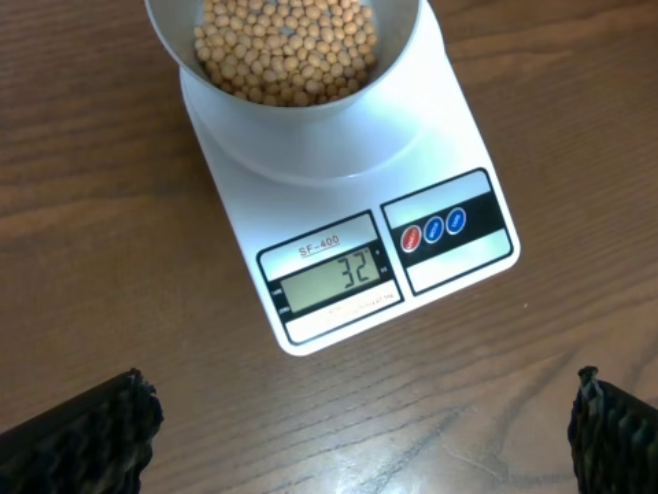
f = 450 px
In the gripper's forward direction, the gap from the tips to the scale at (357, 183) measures 0.167 meters.
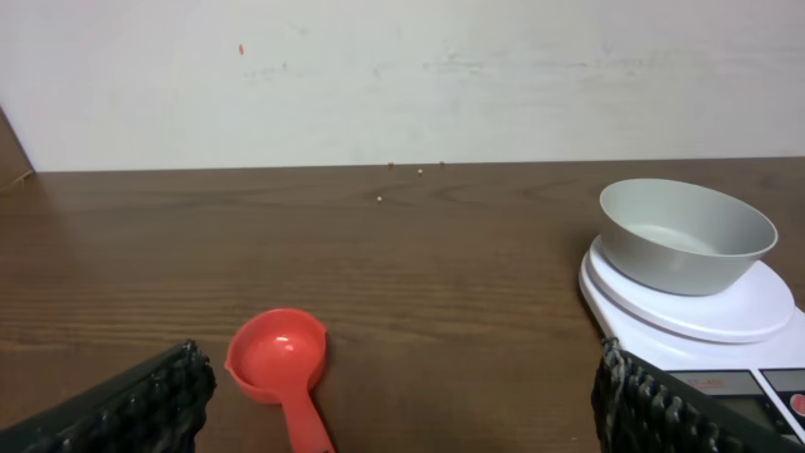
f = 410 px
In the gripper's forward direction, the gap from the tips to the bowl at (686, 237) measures 0.246 meters.
